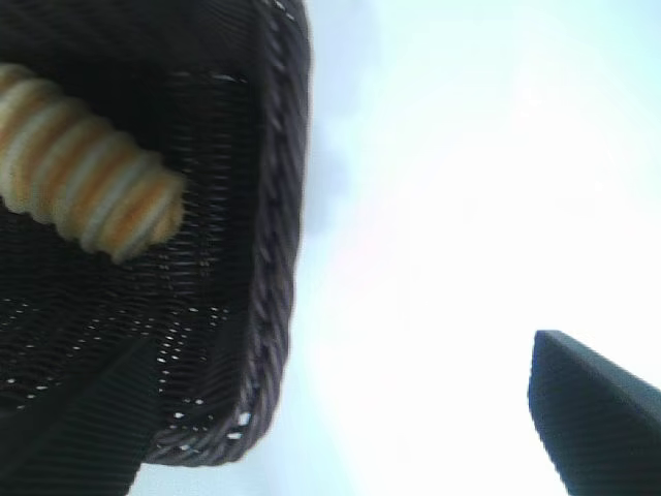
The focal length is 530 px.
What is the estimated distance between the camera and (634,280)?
0.946 feet

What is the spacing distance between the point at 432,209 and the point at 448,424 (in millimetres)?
119

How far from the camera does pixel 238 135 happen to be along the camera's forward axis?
26.4cm

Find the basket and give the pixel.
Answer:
(274, 269)

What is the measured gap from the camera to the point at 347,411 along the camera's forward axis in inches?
11.55

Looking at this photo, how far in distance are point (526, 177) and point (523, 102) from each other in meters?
0.039

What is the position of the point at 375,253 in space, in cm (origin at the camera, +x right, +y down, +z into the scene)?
(2.3, 0.9, 28.7)

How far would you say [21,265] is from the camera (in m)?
0.268

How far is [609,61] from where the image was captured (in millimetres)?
280

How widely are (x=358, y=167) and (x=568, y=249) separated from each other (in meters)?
0.121

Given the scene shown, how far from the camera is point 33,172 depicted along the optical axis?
0.742 feet

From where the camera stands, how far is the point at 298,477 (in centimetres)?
29.5

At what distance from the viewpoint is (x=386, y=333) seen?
0.952 feet

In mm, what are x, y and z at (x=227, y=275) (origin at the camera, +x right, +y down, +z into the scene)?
(-53, 20, 267)

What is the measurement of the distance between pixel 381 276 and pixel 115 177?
5.58 inches
